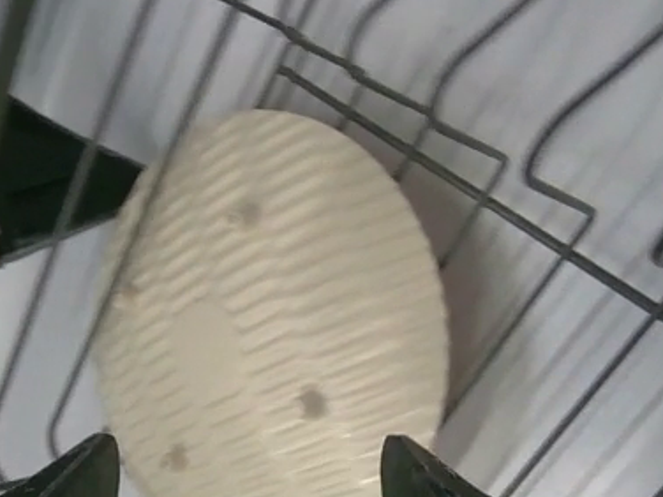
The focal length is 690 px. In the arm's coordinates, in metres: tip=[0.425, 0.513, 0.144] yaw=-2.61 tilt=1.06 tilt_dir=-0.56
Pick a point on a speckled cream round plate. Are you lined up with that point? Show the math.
Speckled cream round plate: pixel (272, 339)
Where the gripper would land if lowered straight down: (435, 420)
Error right in the picture ≈ -0.055 m
Error up in the picture ≈ 0.027 m
Picture right, in the arm's axes = (cos(yaw), sin(yaw)) = (cos(-2.61), sin(-2.61)) = (-0.862, -0.507)
Picture up, in the arm's axes = (-sin(yaw), cos(yaw)) = (0.507, -0.862)
Move = error right × picture right + error up × picture up = -0.055 × (-0.862, -0.507) + 0.027 × (0.507, -0.862) = (0.061, 0.005) m
Target = tip + move = (0.425, 0.513) + (0.061, 0.005) = (0.486, 0.518) m
Distance to move = √(0.061² + 0.005²) = 0.061 m
Lined up (within 0.02 m)? 0.061 ≥ 0.02, so no
